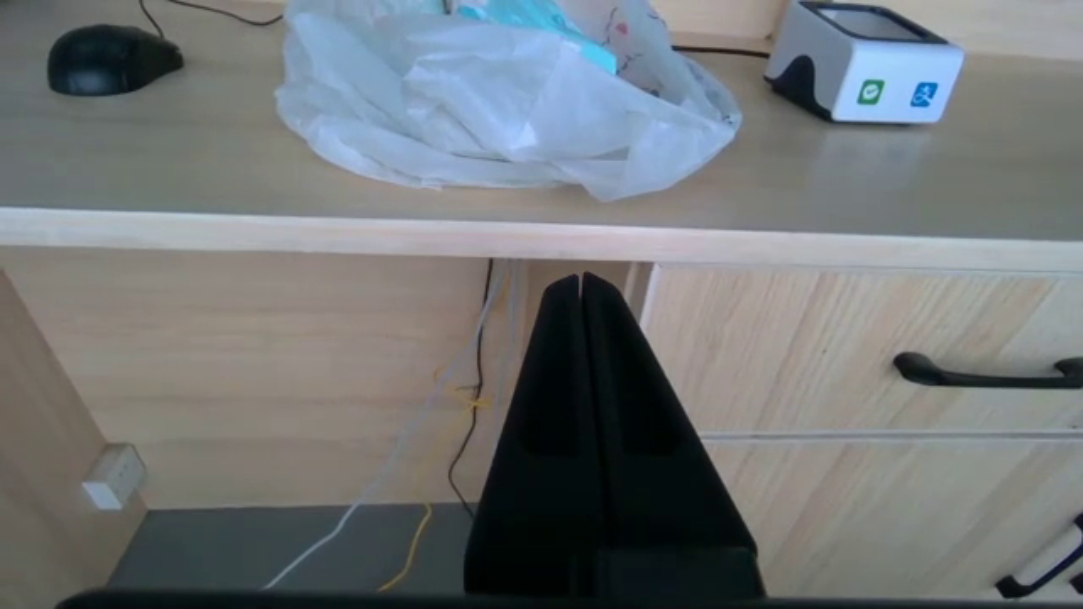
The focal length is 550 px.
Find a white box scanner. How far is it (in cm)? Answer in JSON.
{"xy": [863, 66], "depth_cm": 38.2}
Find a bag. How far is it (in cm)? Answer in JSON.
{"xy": [437, 100], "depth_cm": 20.9}
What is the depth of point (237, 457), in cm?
104.5
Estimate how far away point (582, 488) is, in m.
0.071
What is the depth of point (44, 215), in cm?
25.9
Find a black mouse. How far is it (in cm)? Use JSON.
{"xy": [107, 58], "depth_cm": 36.4}
